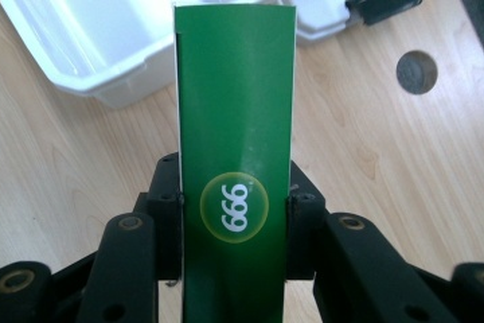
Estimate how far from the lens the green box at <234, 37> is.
2.8 inches
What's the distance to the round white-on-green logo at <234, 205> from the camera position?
3.0 inches
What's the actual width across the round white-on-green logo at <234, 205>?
0.7 inches
